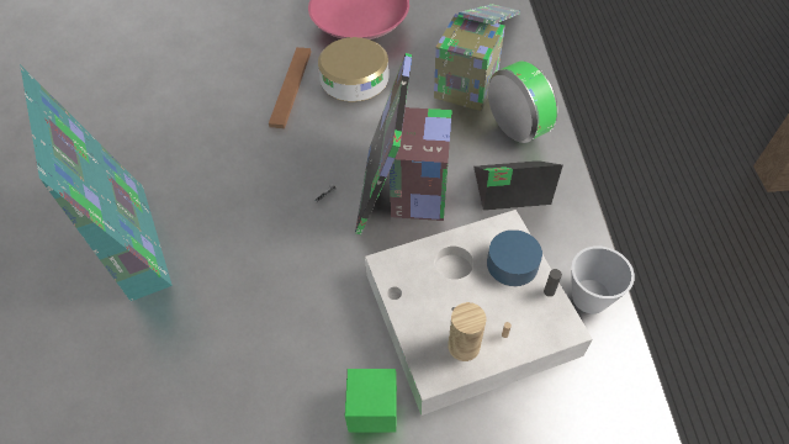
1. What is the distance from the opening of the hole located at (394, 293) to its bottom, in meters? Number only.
0.010
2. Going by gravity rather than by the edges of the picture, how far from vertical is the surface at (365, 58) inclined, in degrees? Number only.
90
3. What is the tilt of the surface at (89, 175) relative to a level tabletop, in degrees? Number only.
78
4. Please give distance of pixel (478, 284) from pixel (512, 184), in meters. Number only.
0.120
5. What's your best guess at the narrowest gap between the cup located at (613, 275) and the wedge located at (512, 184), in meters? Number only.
0.087
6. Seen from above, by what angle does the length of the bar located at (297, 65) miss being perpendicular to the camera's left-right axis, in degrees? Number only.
10
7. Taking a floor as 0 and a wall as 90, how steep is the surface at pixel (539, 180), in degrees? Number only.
90
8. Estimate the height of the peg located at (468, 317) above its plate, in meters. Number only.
0.052
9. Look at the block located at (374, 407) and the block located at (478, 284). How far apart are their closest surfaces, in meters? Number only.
0.011
